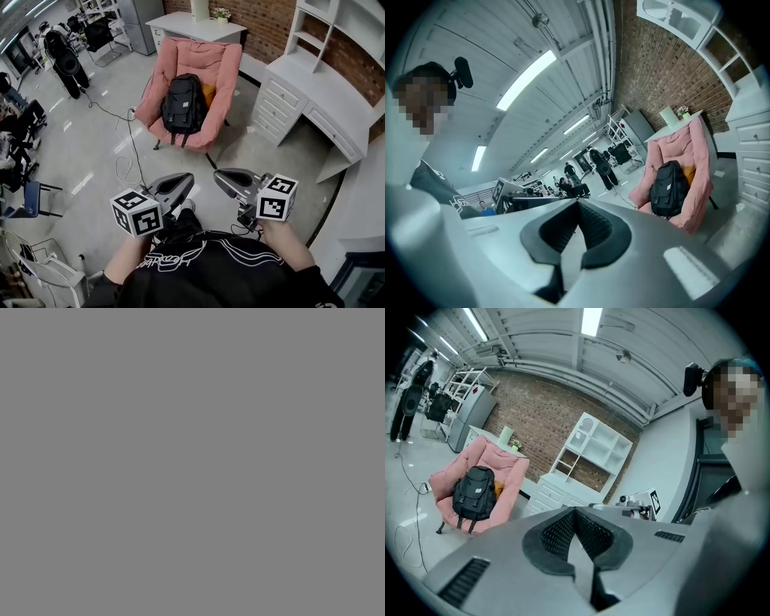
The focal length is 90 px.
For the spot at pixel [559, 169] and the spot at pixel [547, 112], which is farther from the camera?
the spot at pixel [559, 169]

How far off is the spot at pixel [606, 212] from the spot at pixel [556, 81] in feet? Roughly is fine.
around 8 ft

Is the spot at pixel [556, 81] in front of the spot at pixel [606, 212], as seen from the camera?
nope

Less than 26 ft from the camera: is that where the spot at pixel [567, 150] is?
yep

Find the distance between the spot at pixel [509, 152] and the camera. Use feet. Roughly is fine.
around 9 ft

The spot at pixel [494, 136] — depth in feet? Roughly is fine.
around 6 ft

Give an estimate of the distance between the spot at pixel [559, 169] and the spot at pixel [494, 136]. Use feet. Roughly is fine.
around 10 ft

